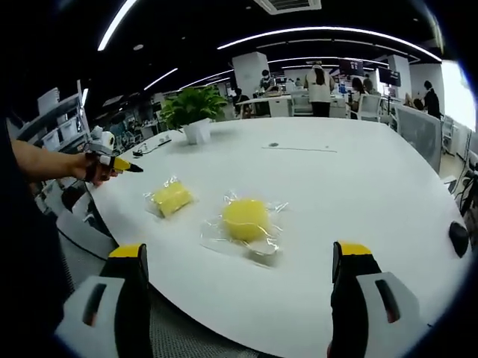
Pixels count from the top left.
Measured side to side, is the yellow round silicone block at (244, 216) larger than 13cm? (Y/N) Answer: N
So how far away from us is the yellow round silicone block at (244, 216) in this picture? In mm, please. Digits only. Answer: 259
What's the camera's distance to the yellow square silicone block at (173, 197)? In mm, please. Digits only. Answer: 355
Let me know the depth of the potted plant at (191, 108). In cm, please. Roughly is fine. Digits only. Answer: 69
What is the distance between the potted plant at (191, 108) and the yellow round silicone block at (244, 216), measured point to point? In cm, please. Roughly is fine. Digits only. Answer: 63
